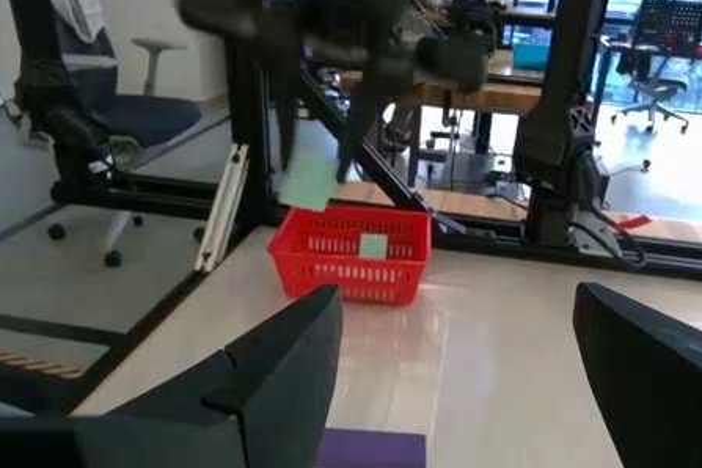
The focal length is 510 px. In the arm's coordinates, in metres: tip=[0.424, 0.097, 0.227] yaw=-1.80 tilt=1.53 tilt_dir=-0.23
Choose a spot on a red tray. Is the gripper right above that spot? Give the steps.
Red tray: at (355, 259)
Going straight down, the gripper lands: below the picture
Error right in the picture ≈ -0.063 m
Error up in the picture ≈ 0.327 m
Picture right, in the arm's axes = (cos(yaw), sin(yaw)) = (cos(-1.80), sin(-1.80)) = (-0.227, -0.974)
Picture up, in the arm's axes = (-sin(yaw), cos(yaw)) = (0.974, -0.227)
Move = error right × picture right + error up × picture up = -0.063 × (-0.227, -0.974) + 0.327 × (0.974, -0.227) = (0.333, -0.013) m
Goal = tip + move = (0.424, 0.097) + (0.333, -0.013) = (0.757, 0.084) m
Distance to move = √(0.333² + (-0.013)²) = 0.333 m
Lined up (within 0.02 m)? 0.333 ≥ 0.02, so no
